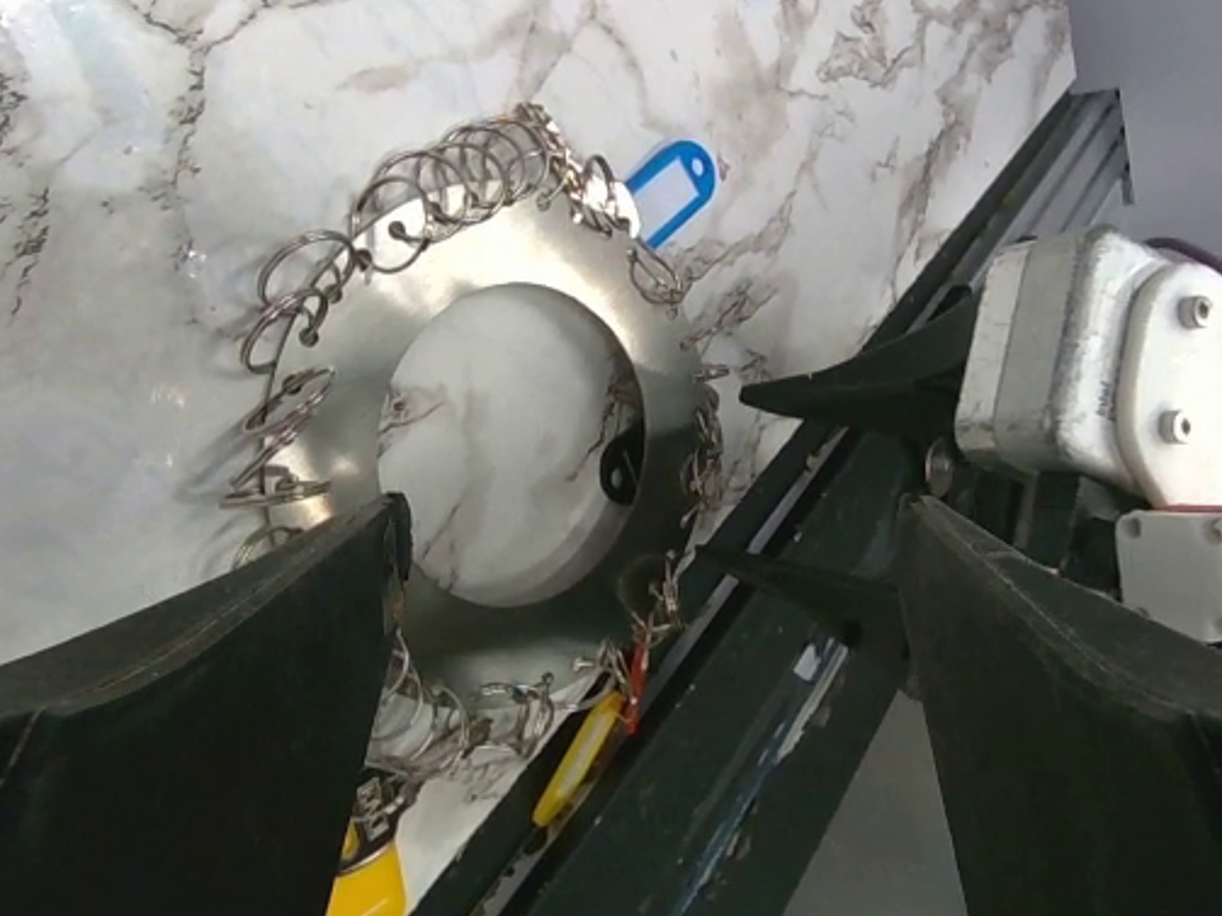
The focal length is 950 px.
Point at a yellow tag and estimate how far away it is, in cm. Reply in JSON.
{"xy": [603, 717], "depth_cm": 30.1}
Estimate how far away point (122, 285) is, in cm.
18.5
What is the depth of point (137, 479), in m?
0.188
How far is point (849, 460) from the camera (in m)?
0.422
